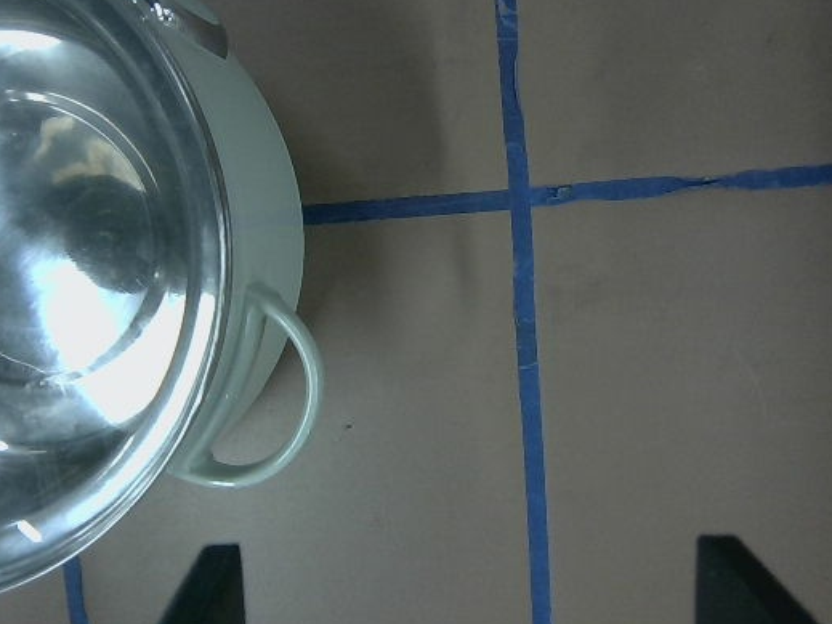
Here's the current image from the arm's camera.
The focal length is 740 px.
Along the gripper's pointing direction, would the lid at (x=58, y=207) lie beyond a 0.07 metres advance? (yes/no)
yes
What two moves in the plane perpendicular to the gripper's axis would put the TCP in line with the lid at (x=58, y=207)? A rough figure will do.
left 0.17 metres and up 0.08 metres
